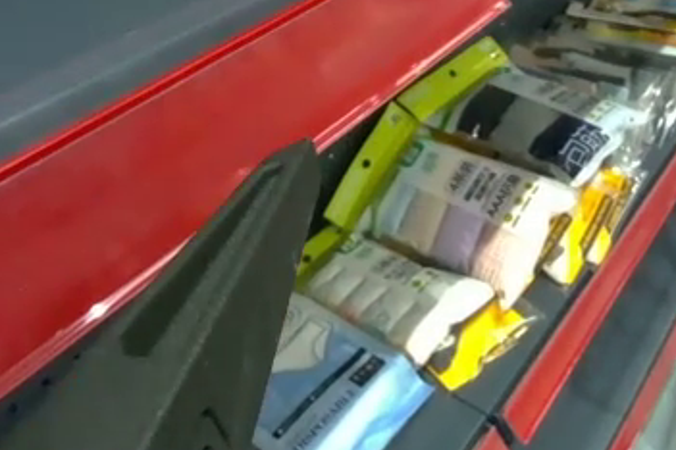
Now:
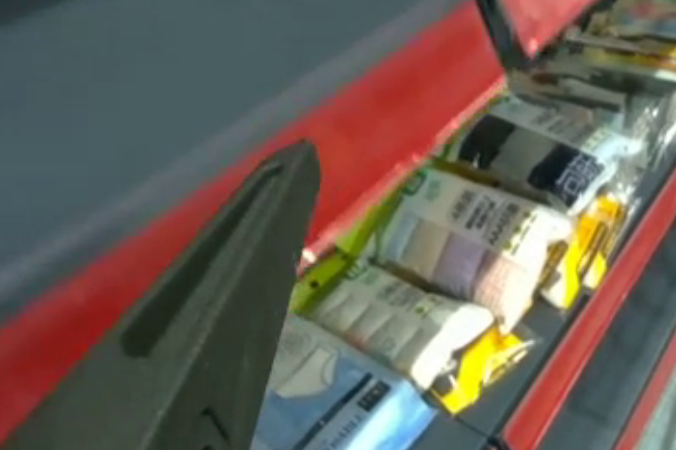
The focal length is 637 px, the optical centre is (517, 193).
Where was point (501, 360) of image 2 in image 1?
[501, 336]
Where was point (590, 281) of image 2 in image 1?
[594, 257]
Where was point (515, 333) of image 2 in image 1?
[515, 309]
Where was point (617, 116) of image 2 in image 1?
[621, 89]
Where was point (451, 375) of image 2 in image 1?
[449, 351]
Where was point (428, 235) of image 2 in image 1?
[425, 207]
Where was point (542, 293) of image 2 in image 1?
[543, 267]
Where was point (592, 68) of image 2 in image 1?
[595, 43]
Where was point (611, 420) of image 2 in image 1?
[614, 405]
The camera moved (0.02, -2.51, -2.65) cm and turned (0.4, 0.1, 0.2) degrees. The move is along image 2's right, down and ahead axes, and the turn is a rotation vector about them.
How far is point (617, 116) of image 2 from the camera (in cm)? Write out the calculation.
In image 1: (621, 89)
Lens distortion: small
With the camera's turn undone = (621, 89) rotated by (-0.4, -0.1, -0.2) degrees = (619, 93)
Disparity in y = 93 − 116 = -23 px
Pixels from centre = 93 − 193 = -100 px
Depth = (focal length × move down − pixels from centre × move ahead) / disparity = (637 × (-2.51) − (-100) × (-2.65)) / (-23) = (-1598.87 − 265) / (-23) = -1863.87 / (-23) = 81.0 cm
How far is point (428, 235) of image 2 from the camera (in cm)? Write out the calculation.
In image 1: (425, 207)
Lens distortion: small
With the camera's turn undone = (425, 207) rotated by (-0.4, -0.1, -0.2) degrees = (424, 212)
Disparity in y = 212 − 235 = -23 px
Pixels from centre = 212 − 193 = 19 px
Depth = (focal length × move down − pixels from centre × move ahead) / disparity = (637 × (-2.51) − 19 × (-2.65)) / (-23) = (-1598.87 − (-50.35)) / (-23) = -1548.52 / (-23) = 67.3 cm
